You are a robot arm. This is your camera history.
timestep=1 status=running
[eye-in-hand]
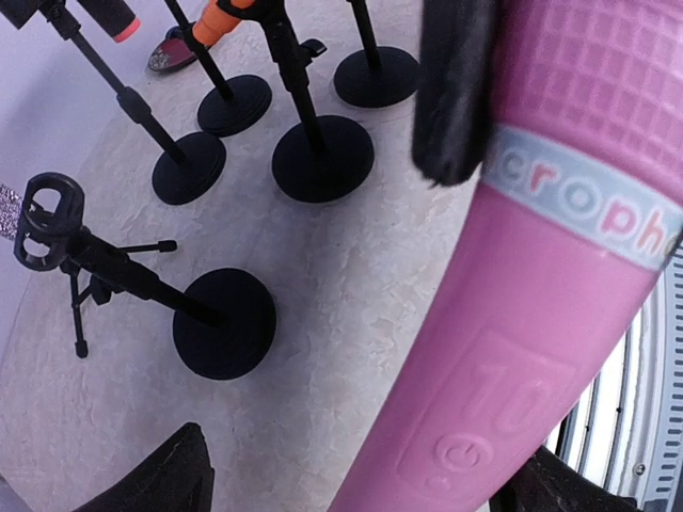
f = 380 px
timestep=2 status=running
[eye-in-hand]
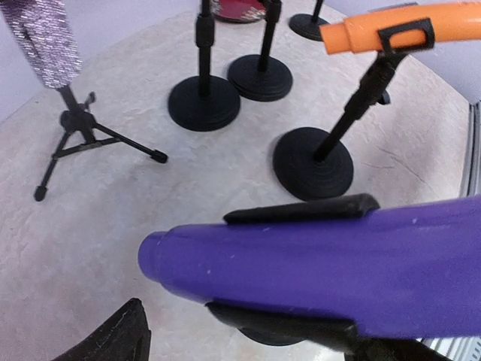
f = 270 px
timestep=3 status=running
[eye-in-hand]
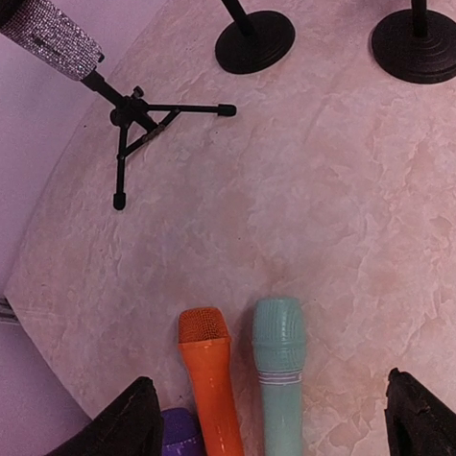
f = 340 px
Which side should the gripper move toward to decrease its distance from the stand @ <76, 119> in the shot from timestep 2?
Left
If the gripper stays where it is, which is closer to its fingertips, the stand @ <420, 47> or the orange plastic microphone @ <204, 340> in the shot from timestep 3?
The orange plastic microphone
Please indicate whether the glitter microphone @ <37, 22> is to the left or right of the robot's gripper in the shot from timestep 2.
Left
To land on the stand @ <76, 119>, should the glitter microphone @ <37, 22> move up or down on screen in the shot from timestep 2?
Down
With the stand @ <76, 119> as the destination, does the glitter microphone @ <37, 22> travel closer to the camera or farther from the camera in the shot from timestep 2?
Farther
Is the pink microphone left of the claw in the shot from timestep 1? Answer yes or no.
No
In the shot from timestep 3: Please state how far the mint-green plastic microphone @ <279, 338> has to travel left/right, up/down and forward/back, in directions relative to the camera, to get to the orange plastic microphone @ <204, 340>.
6 centimetres to the left, 1 centimetre down, 2 centimetres forward
